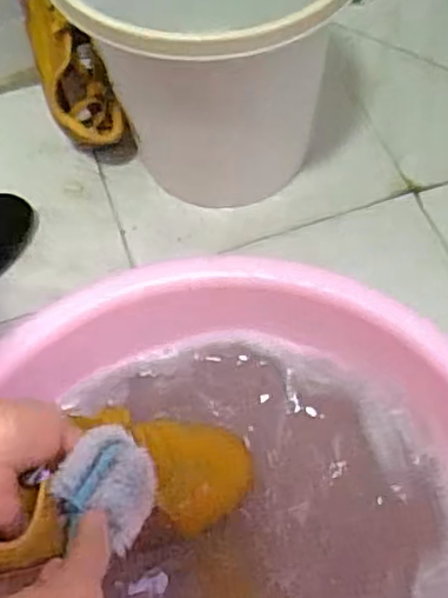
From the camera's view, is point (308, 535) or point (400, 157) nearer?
point (308, 535)

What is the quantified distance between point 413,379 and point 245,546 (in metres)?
0.173

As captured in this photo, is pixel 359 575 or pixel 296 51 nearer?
pixel 359 575

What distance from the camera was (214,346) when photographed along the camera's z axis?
576 millimetres

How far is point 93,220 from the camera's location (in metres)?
0.749

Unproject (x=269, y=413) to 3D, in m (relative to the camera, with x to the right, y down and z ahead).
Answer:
(0.036, 0.089, 0.556)

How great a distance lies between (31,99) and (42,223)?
0.176 m

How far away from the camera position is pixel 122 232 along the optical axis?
74.0cm

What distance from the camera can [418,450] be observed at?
0.514 m

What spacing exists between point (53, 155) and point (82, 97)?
0.082m

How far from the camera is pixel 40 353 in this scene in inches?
21.11

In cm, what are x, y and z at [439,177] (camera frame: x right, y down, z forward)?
(22.9, -13.0, 74.9)

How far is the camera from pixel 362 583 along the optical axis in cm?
49.7

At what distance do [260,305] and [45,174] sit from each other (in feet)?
1.125

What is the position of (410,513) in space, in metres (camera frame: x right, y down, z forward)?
(0.134, 0.154, 0.505)

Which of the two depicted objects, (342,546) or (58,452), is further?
(342,546)

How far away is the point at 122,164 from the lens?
0.775 meters

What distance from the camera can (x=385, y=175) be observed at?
74.8 centimetres

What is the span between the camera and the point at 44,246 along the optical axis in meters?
0.733

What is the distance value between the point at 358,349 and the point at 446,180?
302 mm

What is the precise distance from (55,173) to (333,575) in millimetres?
497

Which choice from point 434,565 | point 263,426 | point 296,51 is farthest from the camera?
point 296,51

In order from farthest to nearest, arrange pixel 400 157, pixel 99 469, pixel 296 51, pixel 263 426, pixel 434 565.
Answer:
pixel 400 157, pixel 296 51, pixel 263 426, pixel 434 565, pixel 99 469
